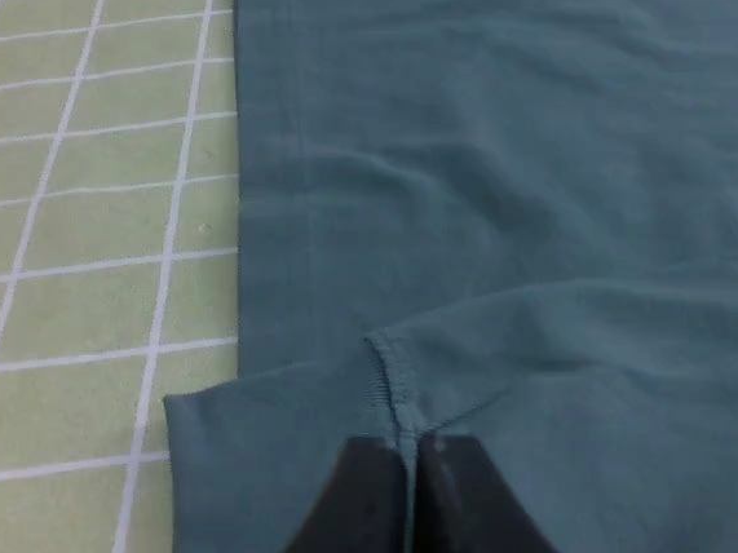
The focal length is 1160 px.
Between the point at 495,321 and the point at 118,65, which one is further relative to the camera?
the point at 118,65

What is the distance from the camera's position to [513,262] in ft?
1.13

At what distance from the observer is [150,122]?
0.43m

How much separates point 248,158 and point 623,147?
12.7cm

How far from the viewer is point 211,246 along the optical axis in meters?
0.37

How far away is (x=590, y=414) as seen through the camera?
0.30 metres

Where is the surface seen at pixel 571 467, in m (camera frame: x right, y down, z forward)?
(0.050, 0.047, 0.287)

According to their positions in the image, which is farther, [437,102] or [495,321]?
[437,102]

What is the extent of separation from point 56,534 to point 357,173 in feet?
0.51

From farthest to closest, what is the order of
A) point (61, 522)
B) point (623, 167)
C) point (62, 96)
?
point (62, 96)
point (623, 167)
point (61, 522)

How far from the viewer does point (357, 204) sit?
0.38m

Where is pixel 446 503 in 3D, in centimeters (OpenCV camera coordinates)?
(0.7, 1.9, 9.9)

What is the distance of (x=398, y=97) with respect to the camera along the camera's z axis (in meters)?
0.42

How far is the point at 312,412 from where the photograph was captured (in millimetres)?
310

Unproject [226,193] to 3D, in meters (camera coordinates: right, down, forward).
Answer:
(-0.047, -0.028, 0.388)

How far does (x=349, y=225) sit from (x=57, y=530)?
0.425ft

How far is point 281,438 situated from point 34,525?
6.4cm

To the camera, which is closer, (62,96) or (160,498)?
(160,498)

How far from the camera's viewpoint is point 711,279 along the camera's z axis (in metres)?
0.33

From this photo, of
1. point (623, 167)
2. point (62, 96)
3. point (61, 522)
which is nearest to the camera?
point (61, 522)

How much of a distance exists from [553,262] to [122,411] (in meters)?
0.13

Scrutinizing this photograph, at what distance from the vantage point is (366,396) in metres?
0.31

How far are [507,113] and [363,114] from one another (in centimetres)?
5.1
